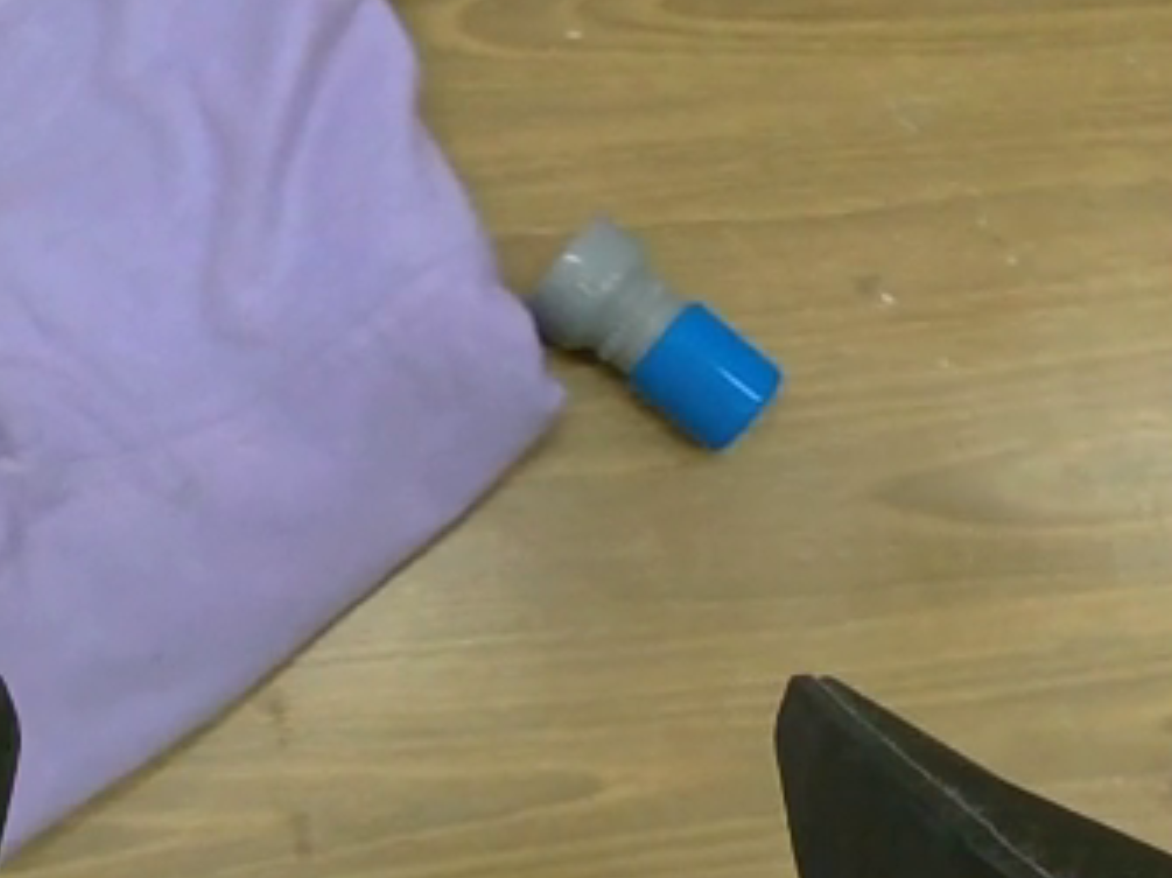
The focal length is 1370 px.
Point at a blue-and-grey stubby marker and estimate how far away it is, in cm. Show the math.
Pixel: (599, 306)
Endpoints: (557, 259), (747, 429)
Apparent size = √((747 − 557)² + (429 − 259)²) = 255 px
Actual size ≈ 6.4 cm
Depth = focal length × actual size / apparent size = 1370 × 6.4 / 255 = 34.4 cm
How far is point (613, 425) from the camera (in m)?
0.37
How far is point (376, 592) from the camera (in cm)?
36.2
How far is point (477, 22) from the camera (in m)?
0.38
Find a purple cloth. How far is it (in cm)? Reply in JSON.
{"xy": [166, 351], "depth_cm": 33.7}
